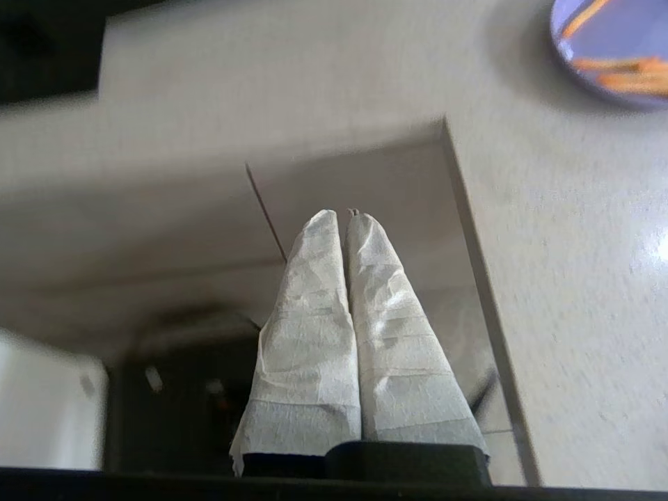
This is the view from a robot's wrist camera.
### Depth reading at the spot at [408, 45] in mm? Roughly is fine.
485

### Work out how far the spot at [94, 86] is from the camera's viewpoint. I need it in mm. Roughly is fine.
511

### What's the z-distance of the spot at [597, 56] from the camera in mm? Roughly is fine.
482

### Which of the spot at [330, 174] and the spot at [518, 378] is at the greater distance from the camera?
spot at [330, 174]

### More than 1000 mm between the camera and the spot at [356, 86]? Answer yes or no.
No

### Where along the depth axis is the spot at [244, 129], counting from the camera in mm? Roughly is fine.
473

### How much is the distance from the spot at [597, 56] to the spot at [356, 86] in mm? Roughly is fine.
248

